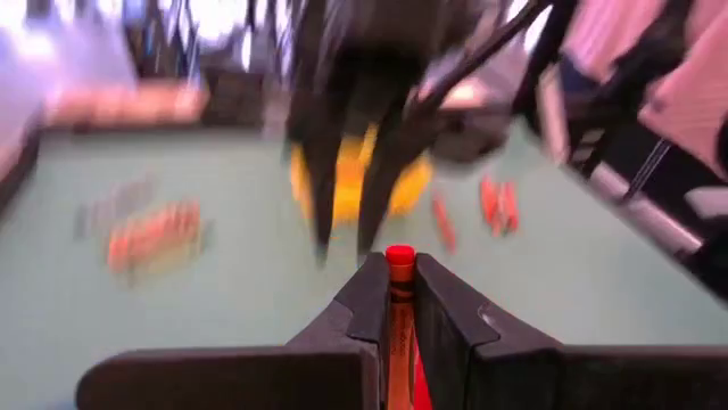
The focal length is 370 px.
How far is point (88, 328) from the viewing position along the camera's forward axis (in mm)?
315

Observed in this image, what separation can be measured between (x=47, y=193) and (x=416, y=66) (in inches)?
18.48

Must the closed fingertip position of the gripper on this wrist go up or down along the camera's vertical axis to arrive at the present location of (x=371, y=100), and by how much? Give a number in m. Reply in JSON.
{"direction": "up", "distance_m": 0.082}

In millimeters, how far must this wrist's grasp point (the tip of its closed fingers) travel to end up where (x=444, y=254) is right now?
331

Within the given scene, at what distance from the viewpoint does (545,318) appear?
37.6cm

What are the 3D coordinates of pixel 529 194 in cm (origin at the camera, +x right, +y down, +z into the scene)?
(23.7, -2.1, 53.9)

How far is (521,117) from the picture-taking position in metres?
0.697

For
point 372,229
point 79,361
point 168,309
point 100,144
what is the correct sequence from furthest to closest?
point 100,144
point 168,309
point 79,361
point 372,229

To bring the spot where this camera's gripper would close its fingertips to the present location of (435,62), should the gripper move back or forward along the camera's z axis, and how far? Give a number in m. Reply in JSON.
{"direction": "forward", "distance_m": 0.075}

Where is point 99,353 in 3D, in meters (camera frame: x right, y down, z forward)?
(-0.220, 0.119, 0.299)

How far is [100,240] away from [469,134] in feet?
1.269

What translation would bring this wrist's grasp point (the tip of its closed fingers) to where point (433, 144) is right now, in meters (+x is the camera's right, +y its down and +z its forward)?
(0.033, -0.060, 0.128)

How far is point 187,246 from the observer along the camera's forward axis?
0.394 metres

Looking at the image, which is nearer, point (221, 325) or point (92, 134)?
point (221, 325)

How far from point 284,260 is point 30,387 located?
0.220 meters

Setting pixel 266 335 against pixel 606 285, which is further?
pixel 606 285

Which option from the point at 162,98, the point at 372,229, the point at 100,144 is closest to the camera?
the point at 372,229

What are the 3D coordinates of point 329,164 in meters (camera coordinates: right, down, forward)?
(-0.024, -0.027, 0.227)

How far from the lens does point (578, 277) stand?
0.424 metres

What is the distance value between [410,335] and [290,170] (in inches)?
17.59

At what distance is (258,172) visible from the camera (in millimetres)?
504

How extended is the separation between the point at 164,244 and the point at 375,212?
0.266 meters

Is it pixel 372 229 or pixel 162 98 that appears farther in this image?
pixel 162 98

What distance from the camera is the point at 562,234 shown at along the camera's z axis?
0.480m

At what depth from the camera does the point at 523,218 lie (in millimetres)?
495

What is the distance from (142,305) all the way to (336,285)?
0.180 m

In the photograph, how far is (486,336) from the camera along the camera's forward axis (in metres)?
0.061
